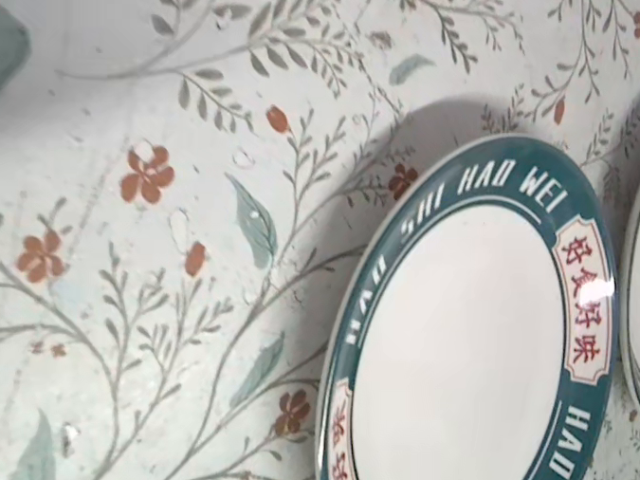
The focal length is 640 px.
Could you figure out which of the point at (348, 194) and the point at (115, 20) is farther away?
The point at (348, 194).
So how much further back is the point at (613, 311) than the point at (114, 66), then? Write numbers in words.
One hundred sixty-one millimetres.
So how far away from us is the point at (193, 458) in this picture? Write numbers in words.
Two hundred one millimetres.
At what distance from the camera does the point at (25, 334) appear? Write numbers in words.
One hundred sixty millimetres.
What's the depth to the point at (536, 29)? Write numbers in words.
Two hundred eighty-three millimetres.
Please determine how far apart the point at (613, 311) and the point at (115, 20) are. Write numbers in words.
Two hundred sixty-six millimetres.
